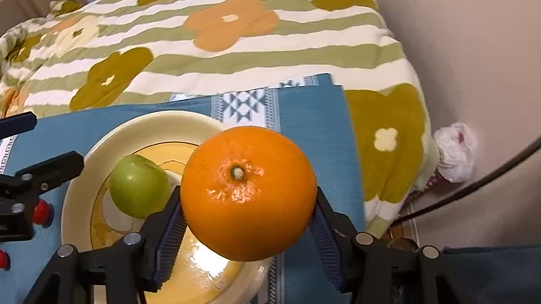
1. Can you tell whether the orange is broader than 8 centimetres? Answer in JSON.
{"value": false}
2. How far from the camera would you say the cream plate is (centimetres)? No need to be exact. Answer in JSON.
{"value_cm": 16}
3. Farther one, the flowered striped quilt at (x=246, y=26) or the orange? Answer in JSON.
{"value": "flowered striped quilt"}
